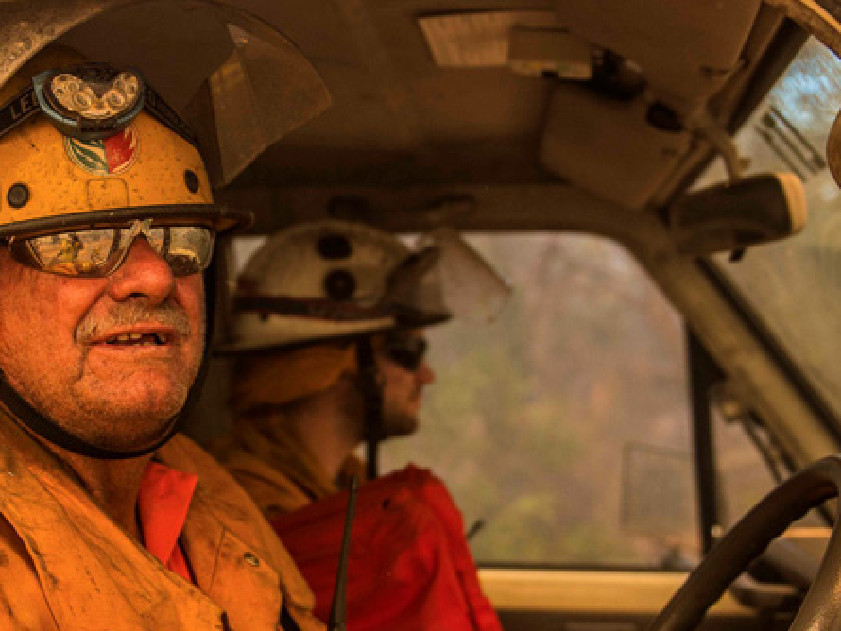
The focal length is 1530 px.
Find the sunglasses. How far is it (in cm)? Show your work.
Location: (116, 248)
Endpoints: (8, 252), (216, 244)
Apparent span = sqrt((216 - 8)^2 + (252 - 244)^2) = 208 px
Physical span: about 15.9 cm
Distance from the camera = focal length * physical span / apparent span = 1530 * 15.9 / 208 = 117.0 cm
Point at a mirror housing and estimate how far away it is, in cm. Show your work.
Location: (738, 214)
Endpoints: (669, 229), (806, 197)
Apparent span = sqrt((806 - 669)^2 + (229 - 197)^2) = 141 px
Physical span: about 13.9 cm
Distance from the camera = focal length * physical span / apparent span = 1530 * 13.9 / 141 = 150.8 cm
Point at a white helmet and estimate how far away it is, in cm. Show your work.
Location: (333, 288)
Endpoints: (231, 303), (433, 271)
Apparent span = sqrt((433 - 231)^2 + (303 - 271)^2) = 205 px
Physical span: about 25.9 cm
Distance from the camera = focal length * physical span / apparent span = 1530 * 25.9 / 205 = 193.3 cm
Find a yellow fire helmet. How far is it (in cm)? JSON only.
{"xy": [63, 163], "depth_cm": 117.3}
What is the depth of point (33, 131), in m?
1.176
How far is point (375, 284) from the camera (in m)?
1.930
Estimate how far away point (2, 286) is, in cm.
120.7
